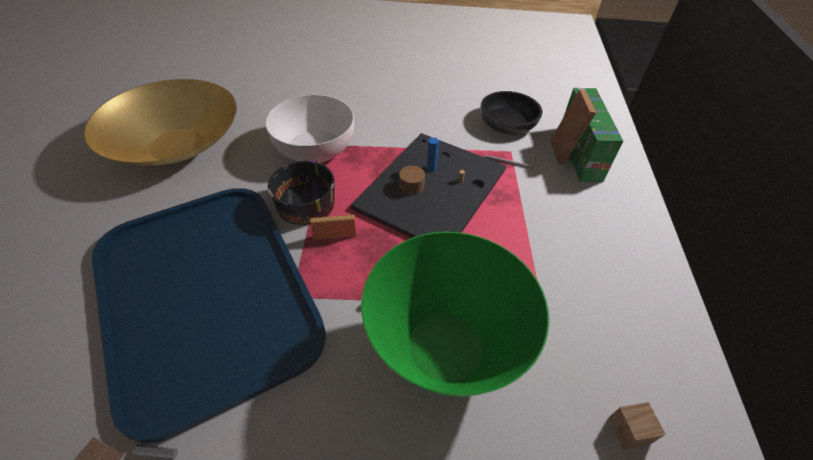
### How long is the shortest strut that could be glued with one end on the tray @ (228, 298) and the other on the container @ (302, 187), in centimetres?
0.9 cm

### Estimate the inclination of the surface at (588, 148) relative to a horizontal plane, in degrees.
89°

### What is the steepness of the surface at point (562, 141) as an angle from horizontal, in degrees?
79°

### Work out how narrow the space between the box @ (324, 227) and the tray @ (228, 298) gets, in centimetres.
3.4 cm

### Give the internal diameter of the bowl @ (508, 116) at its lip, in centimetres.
9.0 cm

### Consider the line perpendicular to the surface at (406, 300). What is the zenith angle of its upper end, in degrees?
60°

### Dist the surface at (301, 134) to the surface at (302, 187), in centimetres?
12.3 cm

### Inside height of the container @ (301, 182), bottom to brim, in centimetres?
3.6 cm

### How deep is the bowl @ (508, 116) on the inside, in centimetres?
2.3 cm

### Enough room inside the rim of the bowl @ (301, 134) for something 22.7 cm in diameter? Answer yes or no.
No

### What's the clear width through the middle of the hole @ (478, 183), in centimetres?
1.8 cm

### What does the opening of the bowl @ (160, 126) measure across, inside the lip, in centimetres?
20.1 cm

